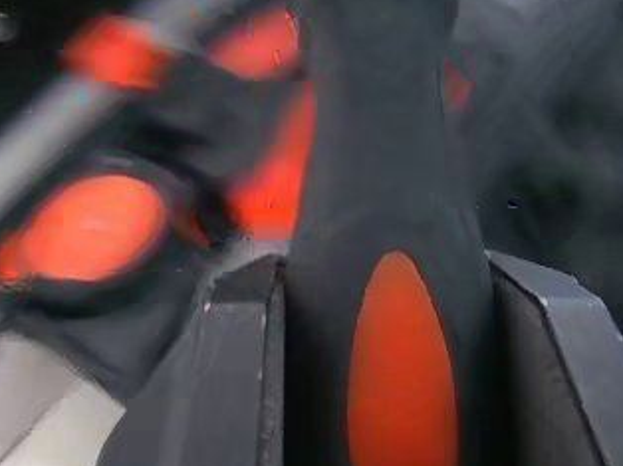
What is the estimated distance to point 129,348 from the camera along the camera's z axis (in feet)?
0.744

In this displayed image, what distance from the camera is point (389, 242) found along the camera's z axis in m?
0.079

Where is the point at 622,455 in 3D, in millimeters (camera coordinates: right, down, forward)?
(24, 17, 59)

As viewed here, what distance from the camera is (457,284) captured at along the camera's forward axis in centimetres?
7.8

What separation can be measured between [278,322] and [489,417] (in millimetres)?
22

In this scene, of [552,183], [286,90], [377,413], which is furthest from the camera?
[286,90]

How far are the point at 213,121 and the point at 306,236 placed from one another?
0.680ft

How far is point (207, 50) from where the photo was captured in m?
0.317

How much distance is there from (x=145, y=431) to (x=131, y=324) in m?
0.173

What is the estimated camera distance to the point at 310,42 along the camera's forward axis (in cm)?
9.7

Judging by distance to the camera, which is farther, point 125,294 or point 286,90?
point 286,90

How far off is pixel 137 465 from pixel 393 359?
2.6 cm

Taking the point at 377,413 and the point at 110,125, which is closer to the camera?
the point at 377,413

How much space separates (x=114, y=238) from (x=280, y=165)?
0.193ft

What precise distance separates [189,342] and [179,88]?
242 mm

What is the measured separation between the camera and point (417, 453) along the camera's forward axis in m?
0.072

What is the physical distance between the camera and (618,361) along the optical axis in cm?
6.6

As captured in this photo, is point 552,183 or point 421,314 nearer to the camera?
point 421,314

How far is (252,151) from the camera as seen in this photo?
269mm

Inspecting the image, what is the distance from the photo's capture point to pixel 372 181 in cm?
8.3

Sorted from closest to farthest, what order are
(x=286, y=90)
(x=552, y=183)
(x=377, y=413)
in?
(x=377, y=413) → (x=552, y=183) → (x=286, y=90)

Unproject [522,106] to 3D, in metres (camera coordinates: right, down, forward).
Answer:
(0.067, -0.040, 0.248)

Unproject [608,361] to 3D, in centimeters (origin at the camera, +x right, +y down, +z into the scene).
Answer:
(2.5, 1.1, 6.6)
